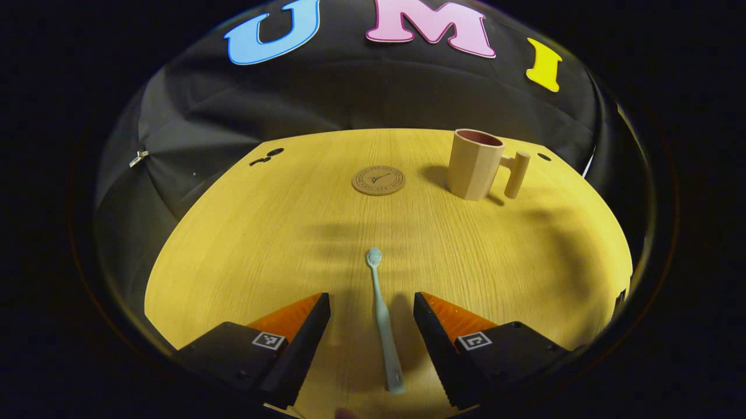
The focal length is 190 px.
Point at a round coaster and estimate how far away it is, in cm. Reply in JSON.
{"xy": [379, 179], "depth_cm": 31.9}
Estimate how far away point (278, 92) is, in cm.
39.1
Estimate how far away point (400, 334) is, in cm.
13.2
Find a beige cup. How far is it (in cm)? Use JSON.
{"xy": [478, 147], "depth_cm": 20.0}
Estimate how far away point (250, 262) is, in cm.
19.7
